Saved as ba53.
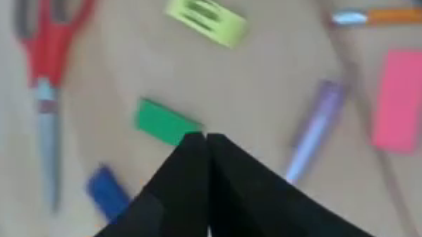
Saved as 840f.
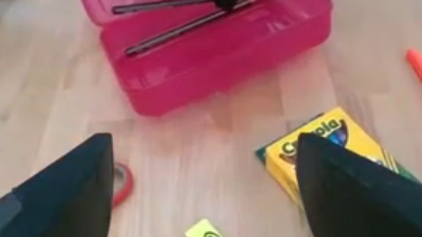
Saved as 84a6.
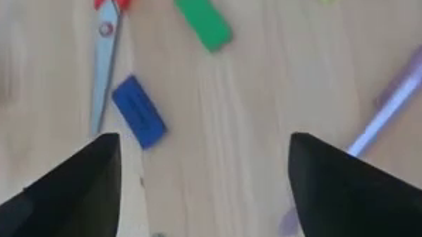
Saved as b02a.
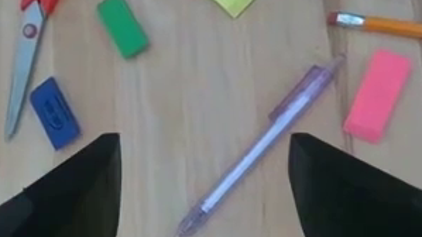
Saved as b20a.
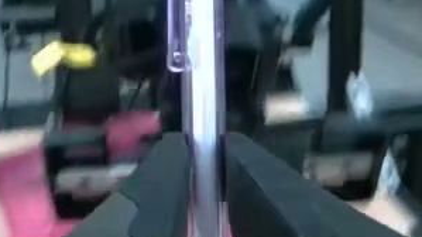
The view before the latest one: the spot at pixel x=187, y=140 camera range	11.3 inches.
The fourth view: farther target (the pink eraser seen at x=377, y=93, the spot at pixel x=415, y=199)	The pink eraser seen at x=377, y=93.
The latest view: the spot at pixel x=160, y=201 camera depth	2.9 inches.
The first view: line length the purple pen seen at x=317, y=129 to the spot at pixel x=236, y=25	2.9 inches.
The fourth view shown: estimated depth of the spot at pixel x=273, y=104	10.9 inches.
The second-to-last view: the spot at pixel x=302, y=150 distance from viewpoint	4.0 inches.
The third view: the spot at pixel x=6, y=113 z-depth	13.8 inches.
